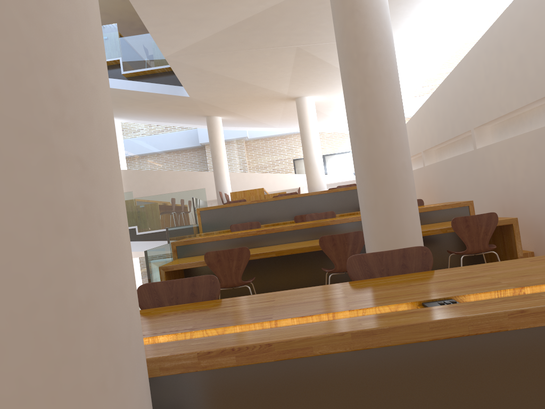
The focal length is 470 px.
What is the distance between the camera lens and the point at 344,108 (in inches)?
469

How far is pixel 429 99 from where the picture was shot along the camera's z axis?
24.3 feet

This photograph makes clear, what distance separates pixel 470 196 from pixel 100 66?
6135 mm

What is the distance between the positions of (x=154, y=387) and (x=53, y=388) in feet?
1.49

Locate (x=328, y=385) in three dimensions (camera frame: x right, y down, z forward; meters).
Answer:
(0.14, 0.46, 1.19)

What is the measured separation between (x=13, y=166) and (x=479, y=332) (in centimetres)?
108

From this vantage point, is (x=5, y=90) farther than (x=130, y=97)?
No

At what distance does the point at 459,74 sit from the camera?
6.12m

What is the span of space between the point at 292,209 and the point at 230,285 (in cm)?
390

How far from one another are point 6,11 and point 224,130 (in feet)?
47.6

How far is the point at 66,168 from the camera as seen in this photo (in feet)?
2.74

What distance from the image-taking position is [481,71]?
546cm

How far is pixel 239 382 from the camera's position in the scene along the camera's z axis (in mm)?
1194

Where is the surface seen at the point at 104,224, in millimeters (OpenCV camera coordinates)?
(-318, 38, 891)

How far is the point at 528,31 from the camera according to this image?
14.4ft

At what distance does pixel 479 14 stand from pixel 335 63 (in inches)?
112

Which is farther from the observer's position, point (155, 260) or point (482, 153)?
point (482, 153)

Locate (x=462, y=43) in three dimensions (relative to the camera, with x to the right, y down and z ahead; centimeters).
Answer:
(249, -210, 616)

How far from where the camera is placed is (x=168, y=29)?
19.7 feet

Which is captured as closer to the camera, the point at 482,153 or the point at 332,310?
the point at 332,310

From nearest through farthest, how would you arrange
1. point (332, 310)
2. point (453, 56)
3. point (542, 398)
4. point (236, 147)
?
point (542, 398) < point (332, 310) < point (453, 56) < point (236, 147)

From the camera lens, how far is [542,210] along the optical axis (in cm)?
458

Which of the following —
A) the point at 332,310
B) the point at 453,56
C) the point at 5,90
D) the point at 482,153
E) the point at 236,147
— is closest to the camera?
the point at 5,90
